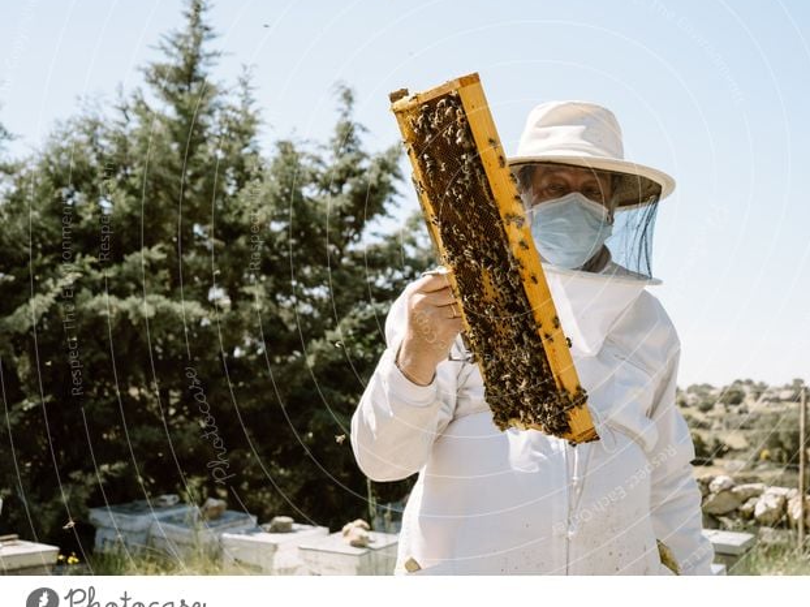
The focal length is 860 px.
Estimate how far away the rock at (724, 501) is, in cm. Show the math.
Endpoints: (702, 508), (741, 496)
Physical size ≈ 27.2 cm
Size in pixels = √((741 − 702)² + (508 − 496)²) = 41 px
Depth = focal length × physical size / size in pixels = 860 × 27.2 / 41 = 570.5 cm
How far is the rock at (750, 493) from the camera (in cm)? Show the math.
Endpoints: (737, 498), (765, 485)
Physical size ≈ 20.3 cm
Size in pixels = √((765 − 737)² + (498 − 485)²) = 31 px
Depth = focal length × physical size / size in pixels = 860 × 20.3 / 31 = 563.2 cm
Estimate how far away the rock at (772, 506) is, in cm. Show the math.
Endpoints: (770, 490), (770, 526)
Physical size ≈ 22.3 cm
Size in pixels = 526 − 490 = 36 px
Depth = focal length × physical size / size in pixels = 860 × 22.3 / 36 = 532.7 cm
